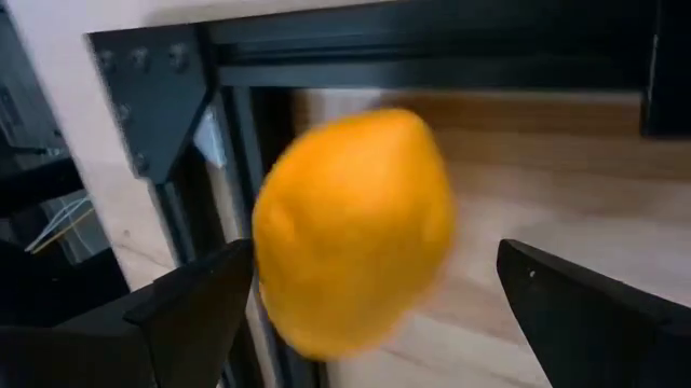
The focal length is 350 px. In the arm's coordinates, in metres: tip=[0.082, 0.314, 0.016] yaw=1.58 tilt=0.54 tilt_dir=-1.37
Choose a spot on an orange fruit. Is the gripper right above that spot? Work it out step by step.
Orange fruit: at (351, 233)
Where the gripper would land: (380, 257)
Error right in the picture ~ 0.002 m
Error up in the picture ~ 0.021 m
Picture right, in the arm's axes = (cos(yaw), sin(yaw)) = (cos(1.58), sin(1.58)) = (-0.009, 1.000)
Picture up, in the arm's axes = (-sin(yaw), cos(yaw)) = (-1.000, -0.009)
Move = error right * picture right + error up * picture up = 0.002 * (-0.009, 1.000) + 0.021 * (-1.000, -0.009) = (-0.021, 0.002) m
New position = tip + move = (0.082, 0.314) + (-0.021, 0.002) = (0.061, 0.316) m
Length of the move = sqrt((-0.021)**2 + 0.002**2) = 0.021 m
Lined up (within 0.02 m)? 0.021 >= 0.02, so no
